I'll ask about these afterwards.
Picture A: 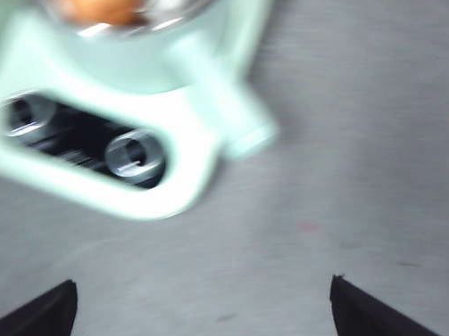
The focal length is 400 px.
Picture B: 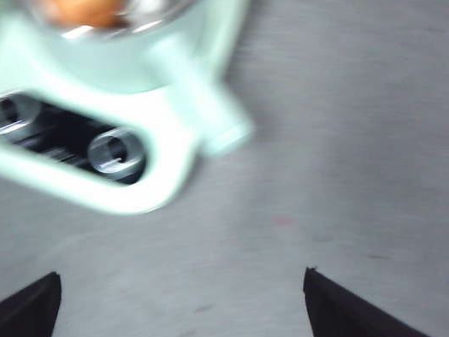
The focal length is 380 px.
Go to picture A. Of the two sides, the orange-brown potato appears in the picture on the left.
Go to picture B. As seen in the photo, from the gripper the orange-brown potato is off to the left.
